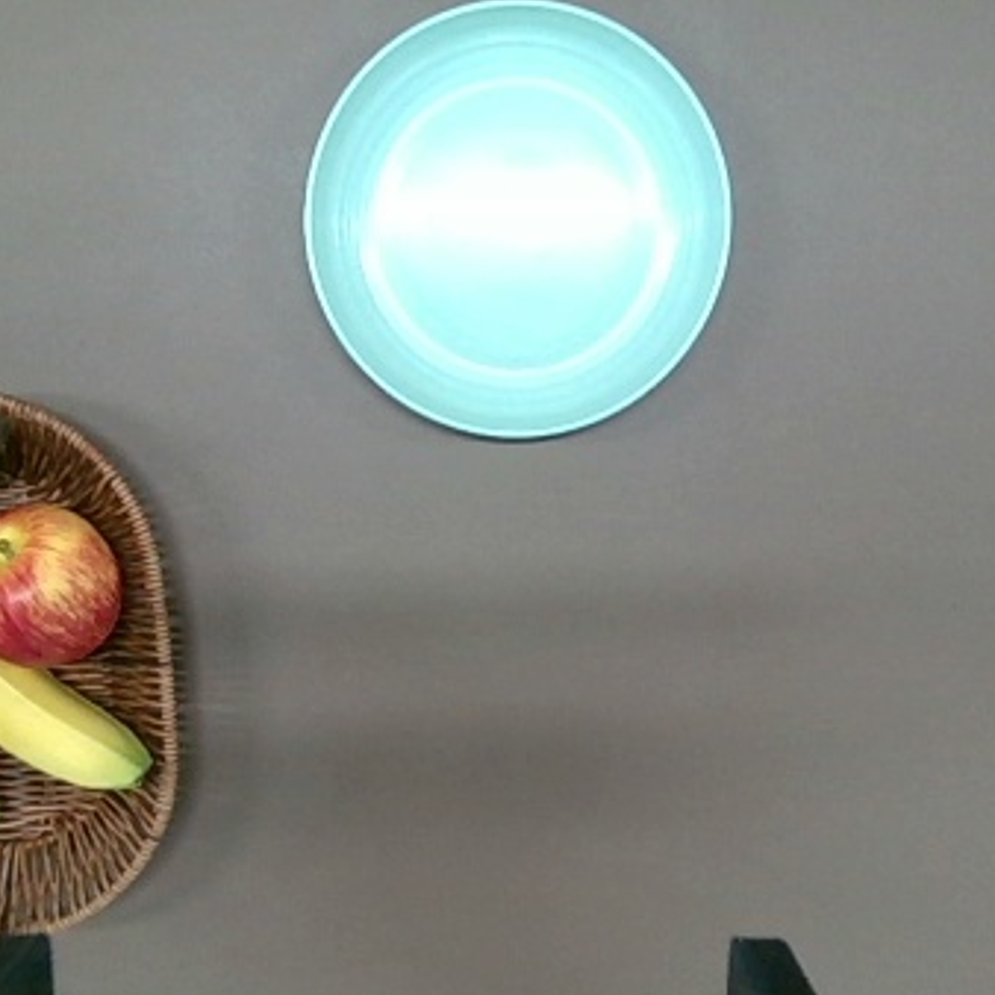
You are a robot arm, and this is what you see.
### In this photo, is the red-yellow apple on the right or the left side of the gripper?
Left

### Left or right: which way does the red-yellow apple travel to reach the pale mint-green plate at pixel column 519, row 192 in this shot?
Right

### Starting at the red-yellow apple in the picture, would you move down or up to reach the pale mint-green plate at pixel column 519, row 192?
Up

